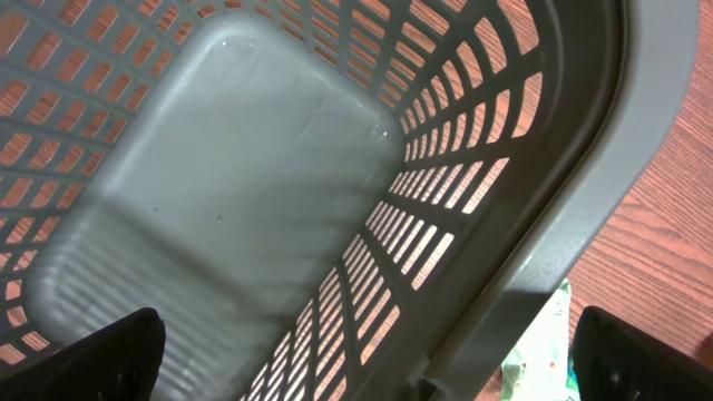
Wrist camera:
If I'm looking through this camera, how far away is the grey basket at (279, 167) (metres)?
0.346
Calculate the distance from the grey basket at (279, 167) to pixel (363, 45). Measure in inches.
5.6
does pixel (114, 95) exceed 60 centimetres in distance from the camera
No
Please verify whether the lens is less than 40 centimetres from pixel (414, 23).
Yes
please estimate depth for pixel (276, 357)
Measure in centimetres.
32.2
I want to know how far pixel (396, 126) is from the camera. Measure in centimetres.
34.1
